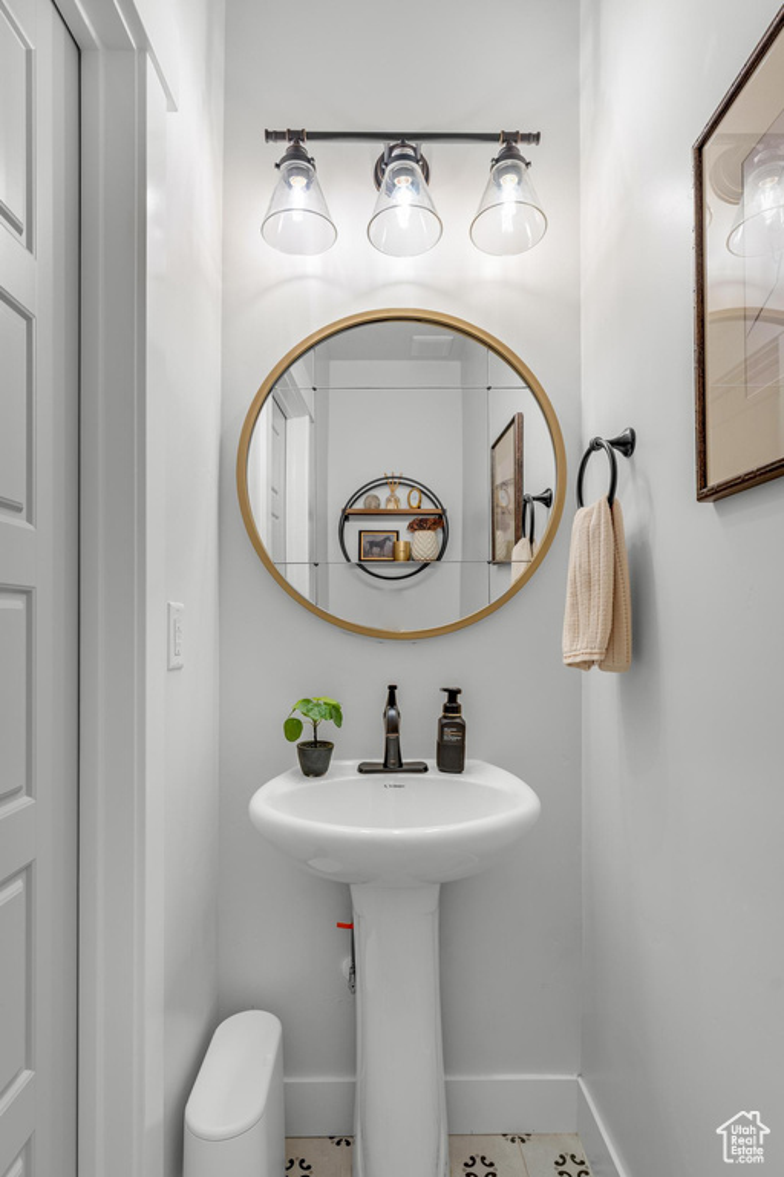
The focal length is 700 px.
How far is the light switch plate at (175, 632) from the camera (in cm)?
123.1
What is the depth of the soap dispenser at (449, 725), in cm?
152.1
